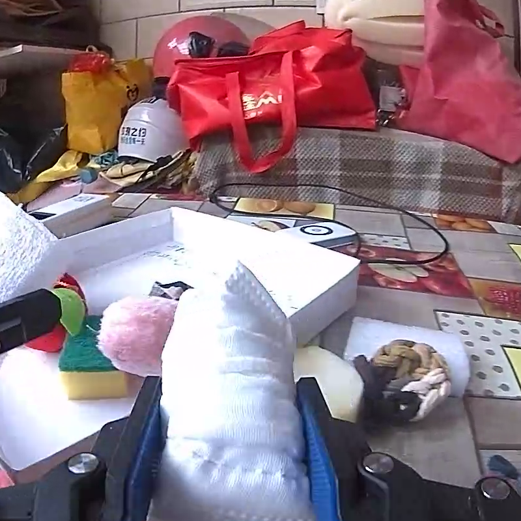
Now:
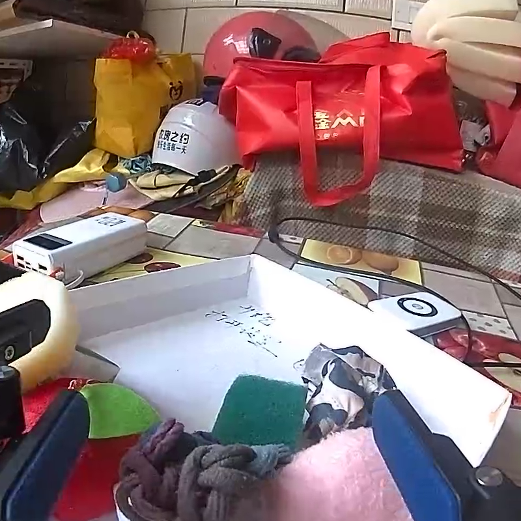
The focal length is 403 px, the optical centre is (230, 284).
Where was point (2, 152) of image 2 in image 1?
out of view
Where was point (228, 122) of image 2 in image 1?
[177, 114]
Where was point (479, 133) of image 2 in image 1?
[397, 95]
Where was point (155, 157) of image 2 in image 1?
[120, 151]
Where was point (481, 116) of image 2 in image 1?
[398, 80]
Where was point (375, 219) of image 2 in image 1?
[303, 178]
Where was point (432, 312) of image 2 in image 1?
[328, 232]
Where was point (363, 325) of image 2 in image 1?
[252, 234]
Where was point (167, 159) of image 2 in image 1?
[130, 152]
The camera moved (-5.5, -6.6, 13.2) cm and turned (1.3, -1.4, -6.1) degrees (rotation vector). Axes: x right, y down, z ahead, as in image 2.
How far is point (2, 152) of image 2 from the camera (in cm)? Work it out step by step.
Same point in image 1: out of view, so can't triangulate
Depth by eye ~ 78.2 cm
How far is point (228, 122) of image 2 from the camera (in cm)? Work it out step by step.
Same point in image 1: (177, 114)
Lens distortion: too large to triangulate
Depth by eye ~ 75.1 cm
